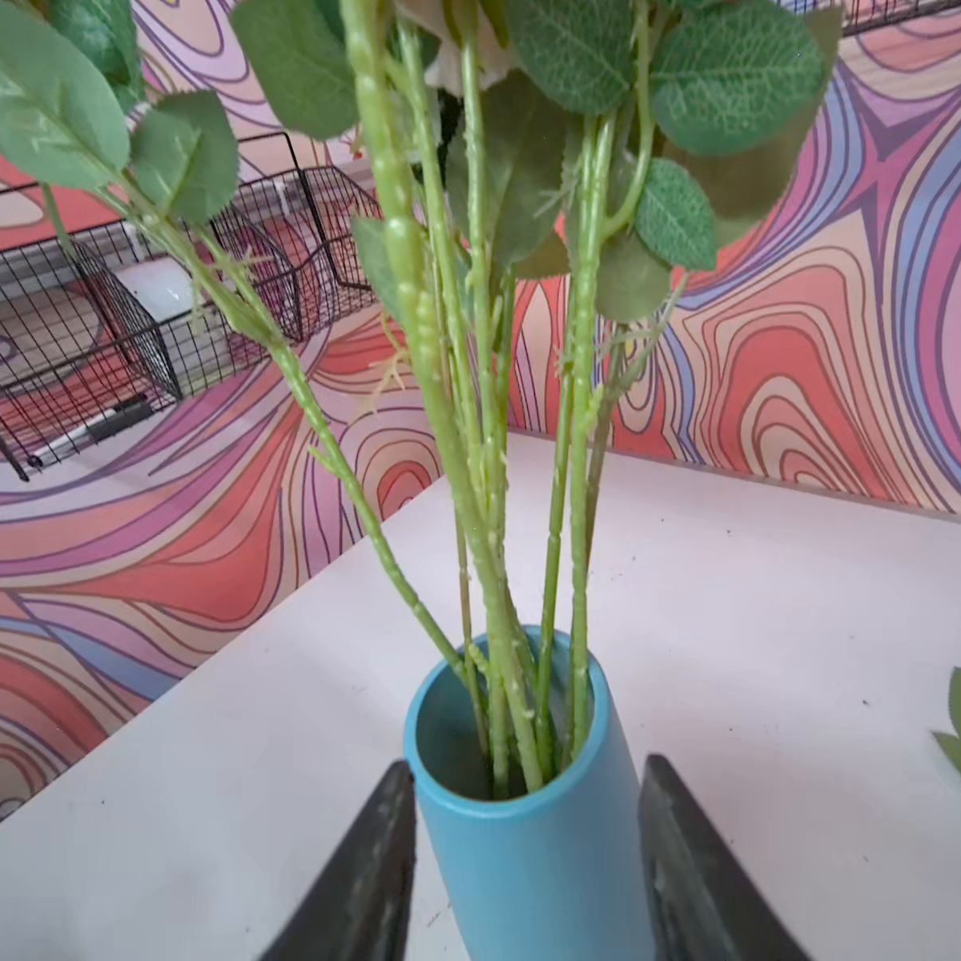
Q: Move the end effector until it points at the blue vase — how far in each direction, sideways and vertical? Round it.
A: Move the gripper 0 centimeters right and 8 centimeters down.
Q: How far ahead of the fingertips is the blue vase, measured along the gripper's pointing direction? Round it.
A: That'd be 4 centimeters.
